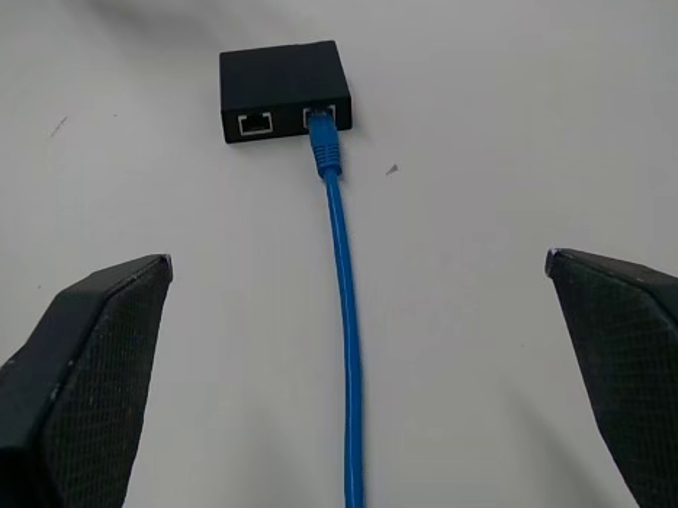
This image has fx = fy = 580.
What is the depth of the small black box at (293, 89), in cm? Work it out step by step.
True span: about 5.3 cm
Opposite edges: (221, 98), (346, 83)
Span in the image = sqrt((346 - 221)^2 + (98 - 83)^2) = 126 px
Distance from the camera = focal length * true span / span in the image = 580 * 5.3 / 126 = 24.4 cm
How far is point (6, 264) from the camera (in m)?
0.212
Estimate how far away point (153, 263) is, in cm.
9.6
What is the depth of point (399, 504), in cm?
14.5
